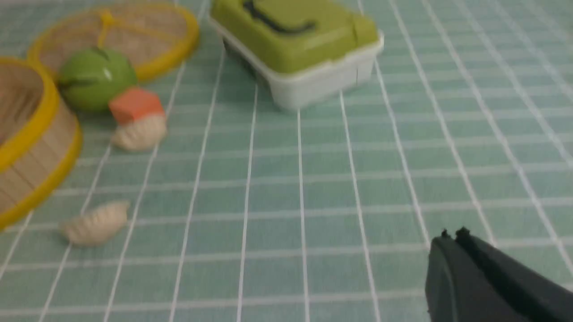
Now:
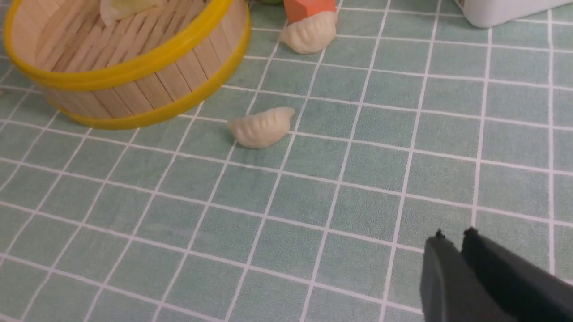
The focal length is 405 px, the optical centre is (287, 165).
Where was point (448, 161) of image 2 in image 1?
[277, 219]
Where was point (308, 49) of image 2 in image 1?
[139, 147]
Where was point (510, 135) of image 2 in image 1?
[323, 188]
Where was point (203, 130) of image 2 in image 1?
[33, 239]
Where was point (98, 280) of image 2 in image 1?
out of view
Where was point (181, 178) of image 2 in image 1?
[9, 293]
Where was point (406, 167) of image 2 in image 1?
[243, 231]
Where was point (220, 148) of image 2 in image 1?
[54, 252]
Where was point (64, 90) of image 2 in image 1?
out of view
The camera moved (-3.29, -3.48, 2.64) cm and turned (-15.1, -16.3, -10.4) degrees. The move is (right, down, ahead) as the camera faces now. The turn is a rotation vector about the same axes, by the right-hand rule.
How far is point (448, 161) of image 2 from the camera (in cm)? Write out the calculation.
In image 1: (277, 219)
Lens distortion: small
Without the rotation = (277, 219) rotated by (15.1, 16.3, 10.4) degrees = (395, 120)
Parallax in x = 395 - 448 = -53 px
Pixels from centre = 395 - 287 = 108 px
Depth = (focal length × move right - pixels from centre × move ahead) / parallax = (405 × (-3.29) - 108 × 2.64) / (-53) = (-1332.45 - 285.12) / (-53) = -1617.57 / (-53) = 30.5 cm
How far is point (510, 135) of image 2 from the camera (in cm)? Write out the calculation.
In image 1: (323, 188)
Lens distortion: small
Without the rotation = (323, 188) rotated by (15.1, 16.3, 10.4) degrees = (452, 96)
Parallax in x = 452 - 510 = -58 px
Pixels from centre = 452 - 287 = 165 px
Depth = (focal length × move right - pixels from centre × move ahead) / parallax = (405 × (-3.29) - 165 × 2.64) / (-58) = (-1332.45 - 435.6) / (-58) = -1768.05 / (-58) = 30.5 cm
